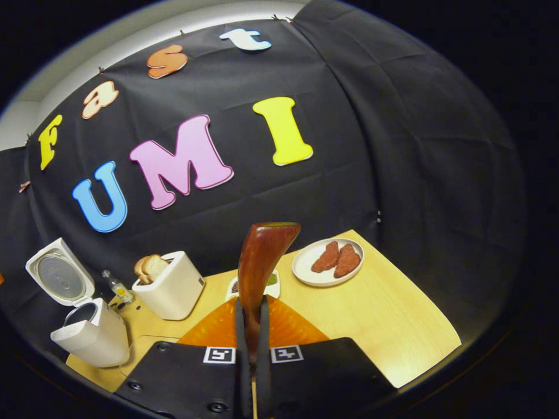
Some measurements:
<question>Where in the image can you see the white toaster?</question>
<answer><170, 285></answer>
